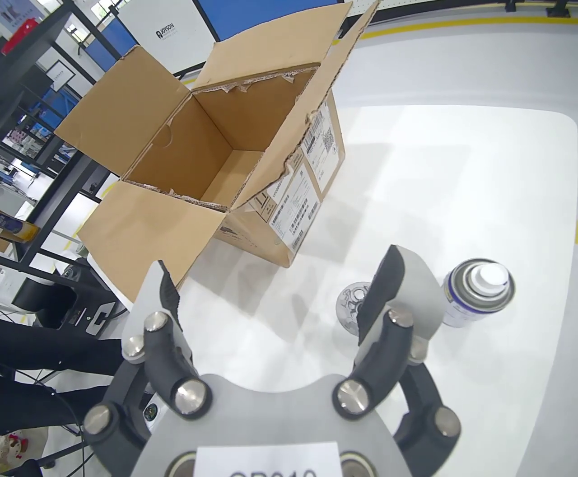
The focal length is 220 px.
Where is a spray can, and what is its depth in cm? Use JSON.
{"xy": [480, 287], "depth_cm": 15.4}
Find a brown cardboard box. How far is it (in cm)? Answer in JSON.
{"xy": [240, 159], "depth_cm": 52.5}
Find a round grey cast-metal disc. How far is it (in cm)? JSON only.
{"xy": [350, 298], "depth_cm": 24.3}
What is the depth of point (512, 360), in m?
0.20
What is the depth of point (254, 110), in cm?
38.9
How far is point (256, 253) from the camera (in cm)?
36.0
